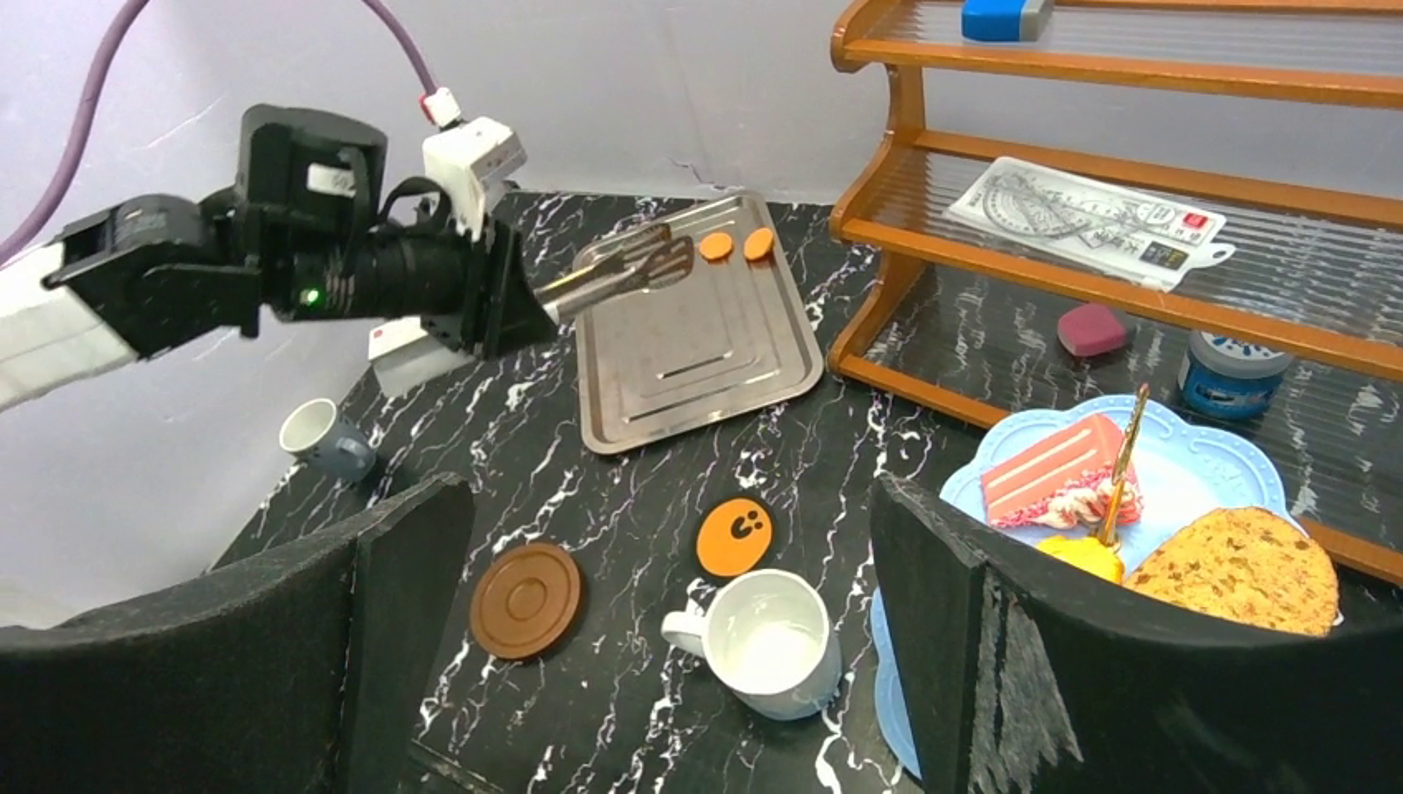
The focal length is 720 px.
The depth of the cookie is 29.3 cm.
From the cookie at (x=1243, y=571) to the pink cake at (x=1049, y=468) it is 8.6 cm.
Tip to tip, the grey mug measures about 10.5 cm.
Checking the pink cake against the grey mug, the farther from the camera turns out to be the grey mug.
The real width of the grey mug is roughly 6.3 cm.
